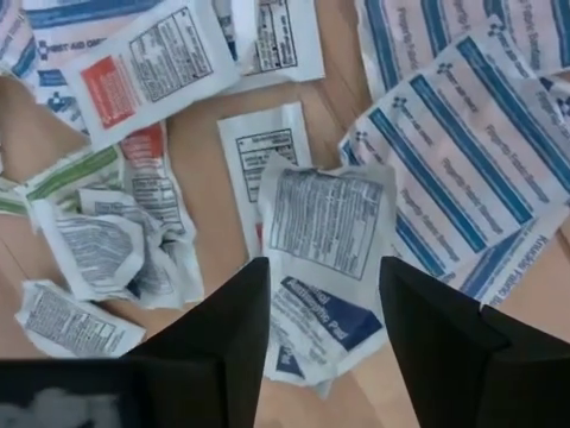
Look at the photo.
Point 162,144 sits 14.9 cm from the camera.
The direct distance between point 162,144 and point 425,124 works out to 9.5 cm.
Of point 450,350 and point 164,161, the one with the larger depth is point 164,161.
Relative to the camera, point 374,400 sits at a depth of 16.1 cm.
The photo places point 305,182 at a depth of 13.7 cm.
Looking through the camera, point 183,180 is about 15.3 cm away.
